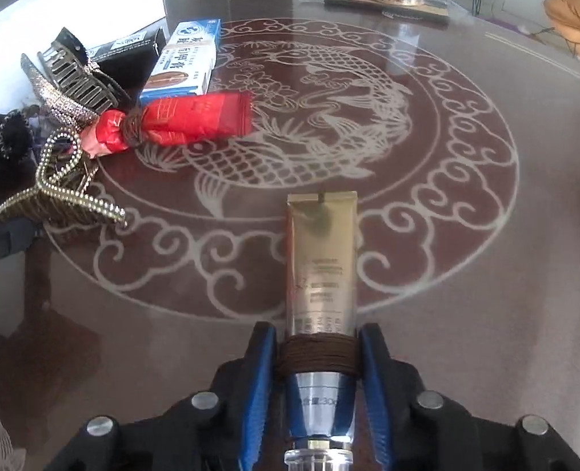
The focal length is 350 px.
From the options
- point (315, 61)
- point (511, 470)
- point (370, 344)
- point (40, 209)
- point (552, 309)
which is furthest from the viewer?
point (315, 61)

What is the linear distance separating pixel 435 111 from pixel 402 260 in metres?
0.127

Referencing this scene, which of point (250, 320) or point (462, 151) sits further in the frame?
point (462, 151)

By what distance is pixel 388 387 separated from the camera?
79mm

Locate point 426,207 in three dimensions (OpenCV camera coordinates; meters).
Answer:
(0.066, -0.014, 0.160)

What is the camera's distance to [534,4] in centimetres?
155.9

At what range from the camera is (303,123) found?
0.204 meters

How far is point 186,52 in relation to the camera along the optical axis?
0.753 ft

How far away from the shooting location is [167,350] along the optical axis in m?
0.124

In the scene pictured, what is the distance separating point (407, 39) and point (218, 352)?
0.320 metres

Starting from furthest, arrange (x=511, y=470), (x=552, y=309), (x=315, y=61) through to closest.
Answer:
(x=315, y=61)
(x=552, y=309)
(x=511, y=470)

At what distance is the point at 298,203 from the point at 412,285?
5.7 cm

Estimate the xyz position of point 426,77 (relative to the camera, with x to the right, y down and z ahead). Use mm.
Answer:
(104, -124, 239)

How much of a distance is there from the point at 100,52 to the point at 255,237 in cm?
22.8

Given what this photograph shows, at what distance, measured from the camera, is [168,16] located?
1.242 feet

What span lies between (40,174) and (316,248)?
0.501 ft

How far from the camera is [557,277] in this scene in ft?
0.431

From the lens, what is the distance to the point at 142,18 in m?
0.344

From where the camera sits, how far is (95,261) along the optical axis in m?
0.151

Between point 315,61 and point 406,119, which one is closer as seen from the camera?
point 406,119

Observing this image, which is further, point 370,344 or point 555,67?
point 555,67

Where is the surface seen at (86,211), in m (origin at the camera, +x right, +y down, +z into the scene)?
(-0.099, -0.012, 0.150)

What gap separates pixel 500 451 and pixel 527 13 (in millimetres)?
2727
